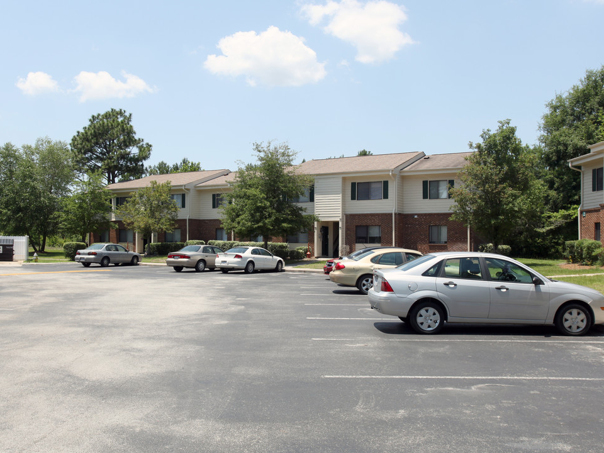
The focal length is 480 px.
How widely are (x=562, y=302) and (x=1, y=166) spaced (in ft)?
175

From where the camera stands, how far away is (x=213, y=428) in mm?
4624

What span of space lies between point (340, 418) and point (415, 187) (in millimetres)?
29089

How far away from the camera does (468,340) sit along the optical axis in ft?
29.1

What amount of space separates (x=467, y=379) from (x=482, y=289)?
3.17 meters

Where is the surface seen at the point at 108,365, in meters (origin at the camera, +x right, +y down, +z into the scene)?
(-2.77, 2.00, 6.92)

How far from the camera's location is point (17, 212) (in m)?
47.4

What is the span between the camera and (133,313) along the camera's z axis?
11.6 m

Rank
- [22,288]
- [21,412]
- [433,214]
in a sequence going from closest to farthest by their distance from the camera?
[21,412] → [22,288] → [433,214]

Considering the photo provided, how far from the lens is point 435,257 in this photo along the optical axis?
971 centimetres

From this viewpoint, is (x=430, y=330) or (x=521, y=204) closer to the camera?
(x=430, y=330)

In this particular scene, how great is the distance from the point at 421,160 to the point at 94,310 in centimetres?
2760

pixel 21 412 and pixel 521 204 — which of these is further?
pixel 521 204

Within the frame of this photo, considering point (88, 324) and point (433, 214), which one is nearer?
point (88, 324)

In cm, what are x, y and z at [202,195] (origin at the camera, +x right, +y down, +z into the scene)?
(-869, -266, 4209)

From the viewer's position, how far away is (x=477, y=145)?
88.2 ft

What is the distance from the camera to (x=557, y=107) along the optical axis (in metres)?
44.1

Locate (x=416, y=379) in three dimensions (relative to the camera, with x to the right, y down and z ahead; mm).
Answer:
(1509, 2015, 6366)

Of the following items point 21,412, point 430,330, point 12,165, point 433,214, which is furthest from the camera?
point 12,165

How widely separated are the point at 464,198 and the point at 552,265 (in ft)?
19.1

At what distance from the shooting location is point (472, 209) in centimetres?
2669

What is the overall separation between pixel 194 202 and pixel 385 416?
38.3 metres

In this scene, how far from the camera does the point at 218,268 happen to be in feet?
92.1
